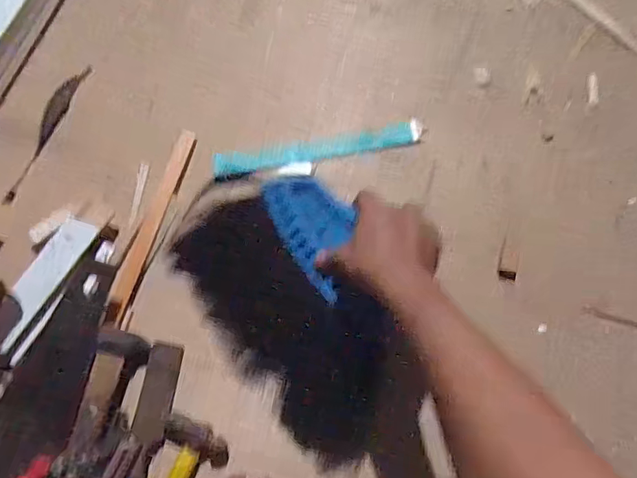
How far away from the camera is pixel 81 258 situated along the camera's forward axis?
0.59m

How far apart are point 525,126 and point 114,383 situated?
62.1 centimetres

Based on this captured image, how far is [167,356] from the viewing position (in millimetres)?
573

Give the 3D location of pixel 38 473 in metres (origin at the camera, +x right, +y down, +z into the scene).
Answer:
(-0.300, 0.251, 0.509)

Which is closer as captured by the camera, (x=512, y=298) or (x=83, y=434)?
(x=83, y=434)

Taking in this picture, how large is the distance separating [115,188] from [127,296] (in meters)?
0.14

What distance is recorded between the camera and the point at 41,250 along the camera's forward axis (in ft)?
1.88

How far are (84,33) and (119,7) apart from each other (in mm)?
72

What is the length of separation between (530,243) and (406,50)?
1.114ft

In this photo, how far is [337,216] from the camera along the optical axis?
21.28 inches

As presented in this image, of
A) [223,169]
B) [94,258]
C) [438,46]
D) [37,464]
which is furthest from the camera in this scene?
[438,46]

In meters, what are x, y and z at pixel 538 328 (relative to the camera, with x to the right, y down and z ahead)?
(0.262, 0.107, 0.575)

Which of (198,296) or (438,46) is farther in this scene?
(438,46)

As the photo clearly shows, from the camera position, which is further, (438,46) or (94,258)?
(438,46)

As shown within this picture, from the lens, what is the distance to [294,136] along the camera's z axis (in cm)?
67.1

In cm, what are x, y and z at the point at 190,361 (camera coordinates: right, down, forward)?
(-15.5, 14.9, 57.8)

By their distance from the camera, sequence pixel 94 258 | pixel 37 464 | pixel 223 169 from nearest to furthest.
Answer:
pixel 37 464, pixel 94 258, pixel 223 169

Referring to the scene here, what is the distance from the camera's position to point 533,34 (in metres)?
0.72

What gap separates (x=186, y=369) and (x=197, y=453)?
95 millimetres

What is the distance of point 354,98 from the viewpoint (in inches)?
27.28

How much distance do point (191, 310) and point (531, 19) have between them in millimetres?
647

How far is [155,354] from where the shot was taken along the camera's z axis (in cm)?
56.8

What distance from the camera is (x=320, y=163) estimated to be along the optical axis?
0.65m
